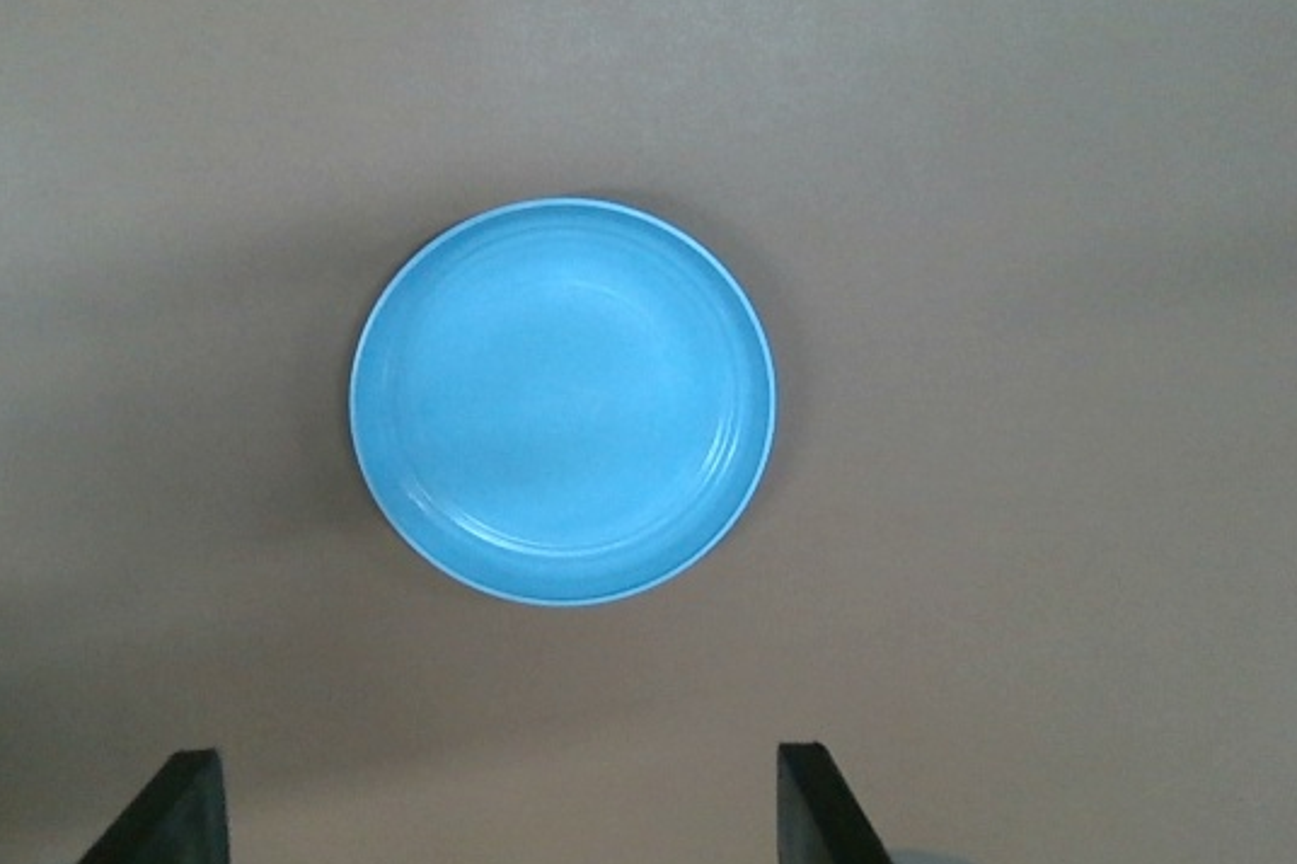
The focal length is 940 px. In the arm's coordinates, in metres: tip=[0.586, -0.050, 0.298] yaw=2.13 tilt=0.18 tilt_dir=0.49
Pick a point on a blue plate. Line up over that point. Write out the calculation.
Blue plate: at (565, 378)
Where the gripper would land: (544, 364)
Offset right in the picture ≈ 0.010 m
Offset up in the picture ≈ -0.008 m
Picture right, in the arm's axes = (cos(yaw), sin(yaw)) = (cos(2.13), sin(2.13)) = (-0.531, 0.848)
Picture up, in the arm's axes = (-sin(yaw), cos(yaw)) = (-0.848, -0.531)
Move = offset right × picture right + offset up × picture up = 0.010 × (-0.531, 0.848) + (-0.008) × (-0.848, -0.531) = (0.001, 0.013) m
New position = tip + move = (0.586, -0.050) + (0.001, 0.013) = (0.587, -0.037) m
Length of the move = √(0.001² + 0.013²) = 0.013 m
Lined up to begin with (within 0.02 m)? 0.013 < 0.02, so yes
